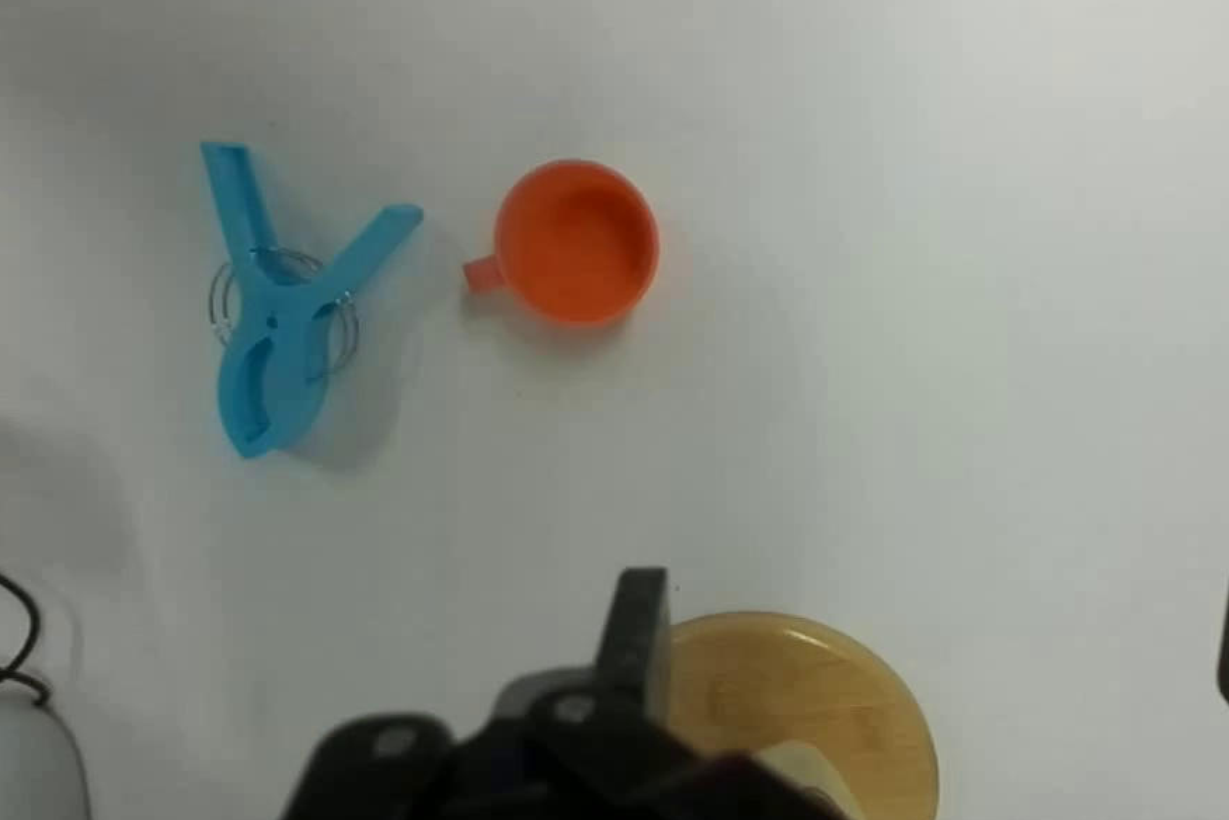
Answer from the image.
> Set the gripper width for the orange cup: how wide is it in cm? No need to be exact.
6 centimeters.
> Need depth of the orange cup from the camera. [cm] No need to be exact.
39 centimeters.
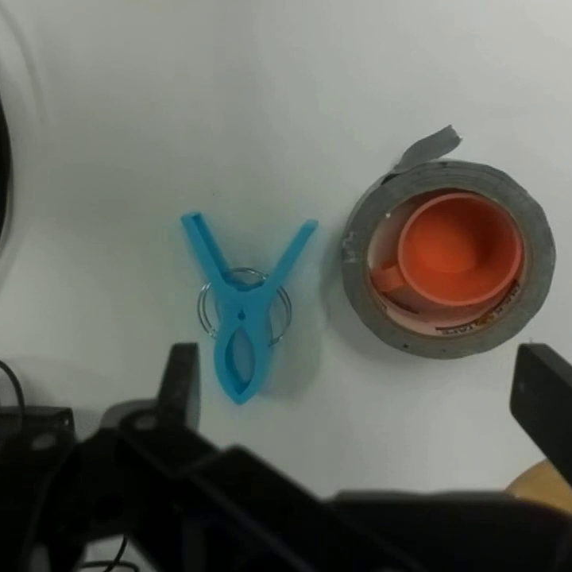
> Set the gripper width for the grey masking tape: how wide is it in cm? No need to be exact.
10 centimeters.
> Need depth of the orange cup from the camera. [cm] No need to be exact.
33 centimeters.
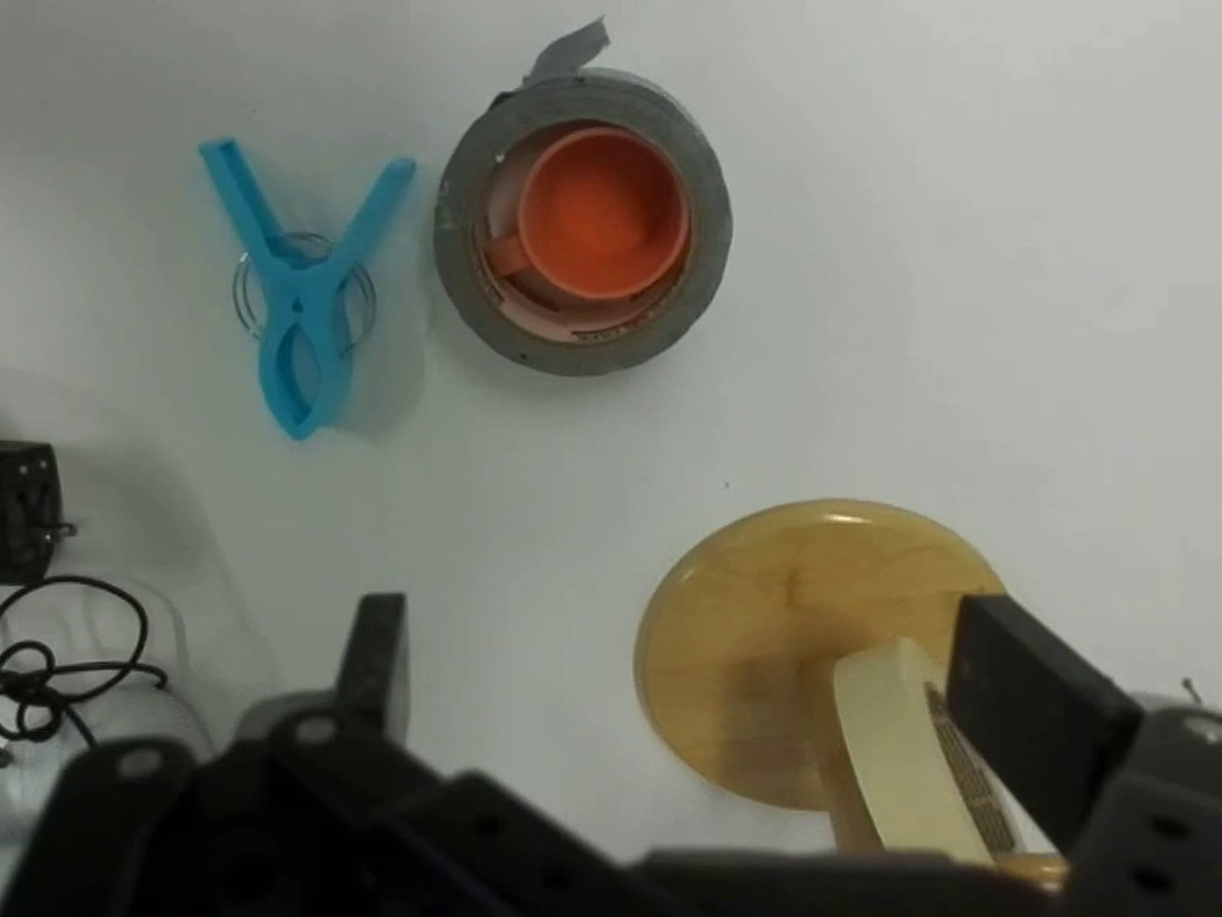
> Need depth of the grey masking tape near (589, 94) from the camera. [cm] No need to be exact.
32 centimeters.
